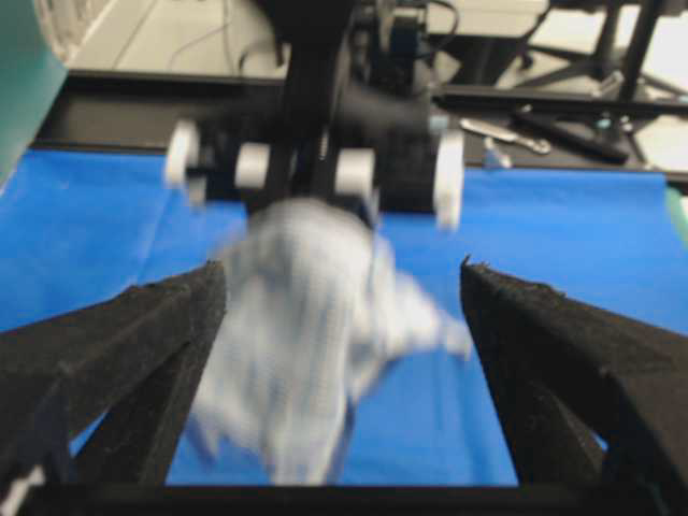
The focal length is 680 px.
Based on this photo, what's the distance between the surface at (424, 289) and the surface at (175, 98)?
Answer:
17.5 inches.
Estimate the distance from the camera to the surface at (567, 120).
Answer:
33.8 inches.
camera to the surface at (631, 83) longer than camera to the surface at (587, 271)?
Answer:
Yes.
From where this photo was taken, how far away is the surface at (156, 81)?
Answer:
34.0 inches.
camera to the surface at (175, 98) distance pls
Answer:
33.9 inches.
